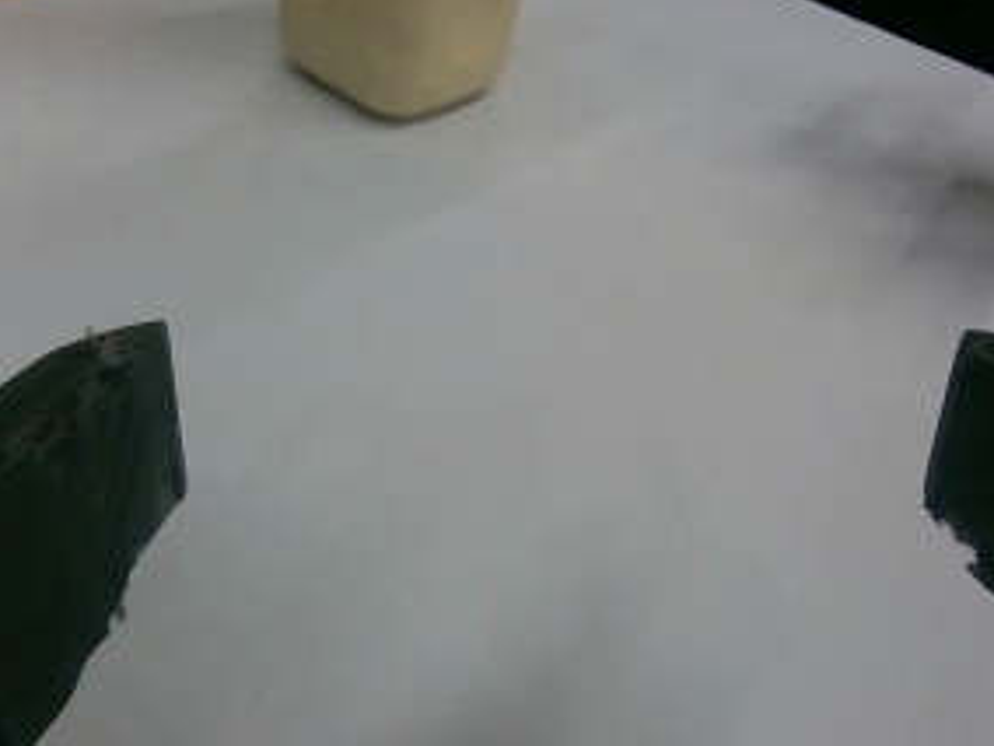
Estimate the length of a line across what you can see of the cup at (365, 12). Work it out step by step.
Actual size ~ 9.8 cm
Edge pixels: (281, 12), (516, 12)
Size in pixels = 516 - 281 = 235 px
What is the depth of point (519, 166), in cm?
31.6
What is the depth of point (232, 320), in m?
0.221
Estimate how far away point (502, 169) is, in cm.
31.0
